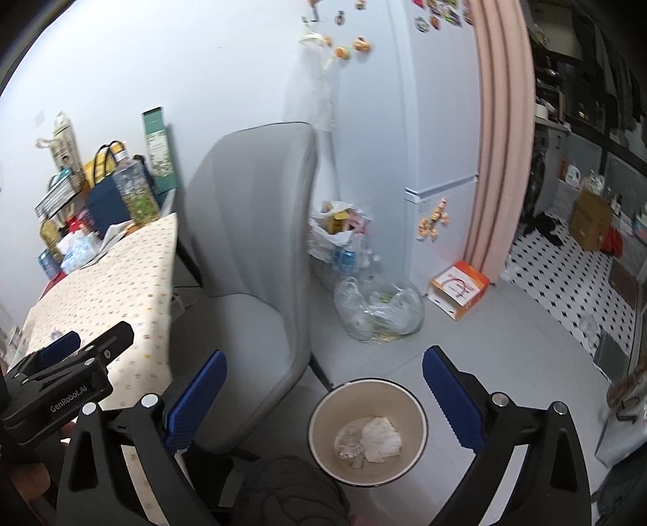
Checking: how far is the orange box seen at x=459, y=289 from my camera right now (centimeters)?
approx. 104.6 cm
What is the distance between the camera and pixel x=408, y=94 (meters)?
approx. 0.567 m
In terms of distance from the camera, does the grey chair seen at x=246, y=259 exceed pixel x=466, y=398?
yep
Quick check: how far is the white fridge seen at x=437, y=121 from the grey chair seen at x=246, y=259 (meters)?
approx. 0.747 m
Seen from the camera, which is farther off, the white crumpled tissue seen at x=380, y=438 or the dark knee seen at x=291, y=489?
the white crumpled tissue
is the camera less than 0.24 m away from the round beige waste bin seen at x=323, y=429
nope
